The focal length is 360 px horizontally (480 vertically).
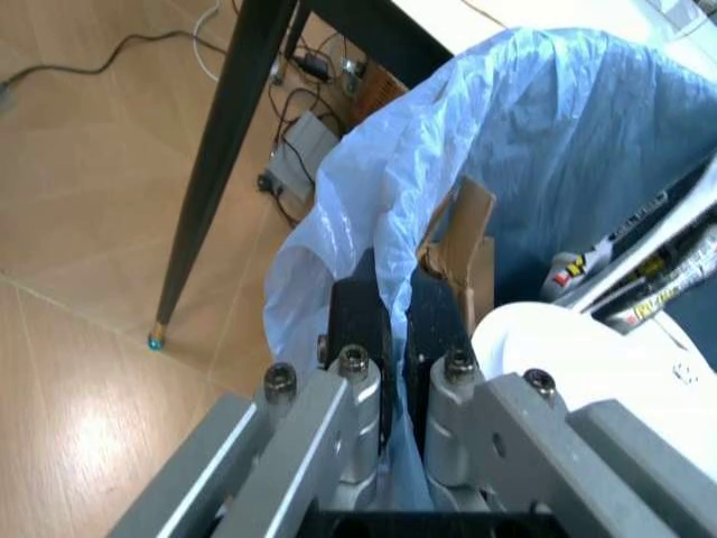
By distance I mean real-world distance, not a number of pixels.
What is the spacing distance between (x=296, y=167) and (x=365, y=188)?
960 mm

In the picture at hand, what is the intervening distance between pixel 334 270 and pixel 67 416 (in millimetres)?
778

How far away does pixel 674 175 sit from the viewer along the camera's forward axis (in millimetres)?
158

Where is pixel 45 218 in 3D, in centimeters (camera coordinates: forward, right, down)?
(76.3, -65.7, -8.5)

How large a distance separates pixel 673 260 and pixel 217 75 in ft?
3.859

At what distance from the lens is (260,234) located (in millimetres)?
979

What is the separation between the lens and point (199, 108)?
102.4 cm

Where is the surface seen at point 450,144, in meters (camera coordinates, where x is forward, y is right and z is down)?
(0.125, 0.033, -0.033)

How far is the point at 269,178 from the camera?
102.3 centimetres

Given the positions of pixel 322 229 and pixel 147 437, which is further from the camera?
pixel 147 437

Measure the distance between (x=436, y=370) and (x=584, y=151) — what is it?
12.7 centimetres

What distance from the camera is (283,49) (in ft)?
3.625

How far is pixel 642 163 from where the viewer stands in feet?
0.528

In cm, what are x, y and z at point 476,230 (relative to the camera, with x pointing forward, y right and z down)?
(15.9, 5.3, -1.3)

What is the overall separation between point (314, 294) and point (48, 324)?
31.70 inches

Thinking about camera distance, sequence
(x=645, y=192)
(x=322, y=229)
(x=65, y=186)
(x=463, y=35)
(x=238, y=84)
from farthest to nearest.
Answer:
(x=65, y=186), (x=238, y=84), (x=463, y=35), (x=645, y=192), (x=322, y=229)

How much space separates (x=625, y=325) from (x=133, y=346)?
844 mm

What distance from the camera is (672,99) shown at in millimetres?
147

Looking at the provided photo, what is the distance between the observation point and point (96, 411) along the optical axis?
27.28 inches

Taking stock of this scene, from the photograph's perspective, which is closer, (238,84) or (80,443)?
(238,84)

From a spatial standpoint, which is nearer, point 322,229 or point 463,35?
point 322,229

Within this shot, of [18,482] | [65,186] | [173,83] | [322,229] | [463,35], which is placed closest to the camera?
[322,229]

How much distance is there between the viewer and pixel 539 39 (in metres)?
0.137
